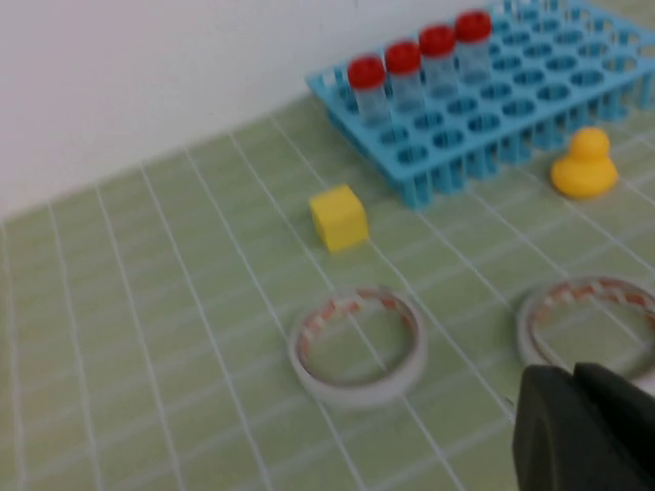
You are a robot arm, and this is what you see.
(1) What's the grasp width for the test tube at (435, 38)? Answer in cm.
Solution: 2.8cm
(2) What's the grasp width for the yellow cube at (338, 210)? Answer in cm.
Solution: 4.5cm
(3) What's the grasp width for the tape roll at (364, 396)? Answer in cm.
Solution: 9.5cm
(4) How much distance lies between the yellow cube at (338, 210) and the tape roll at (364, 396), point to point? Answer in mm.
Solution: 172mm
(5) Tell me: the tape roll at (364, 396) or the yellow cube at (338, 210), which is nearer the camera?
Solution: the tape roll
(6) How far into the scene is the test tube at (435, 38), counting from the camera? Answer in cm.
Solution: 54.3cm
